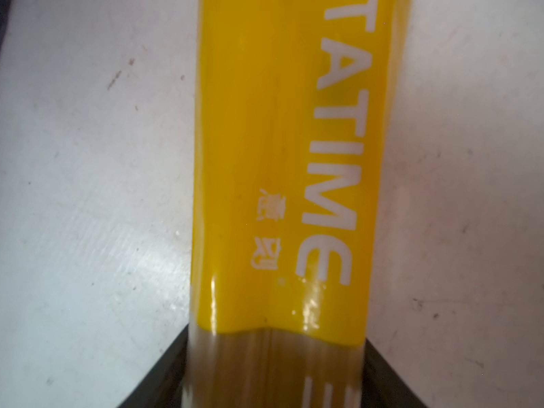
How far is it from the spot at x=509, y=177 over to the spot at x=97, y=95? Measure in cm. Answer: Approx. 18.3 centimeters.
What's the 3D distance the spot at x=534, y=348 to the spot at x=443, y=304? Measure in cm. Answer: Approx. 3.8 centimeters.
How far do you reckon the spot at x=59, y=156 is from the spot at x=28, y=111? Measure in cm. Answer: Approx. 2.6 centimeters.
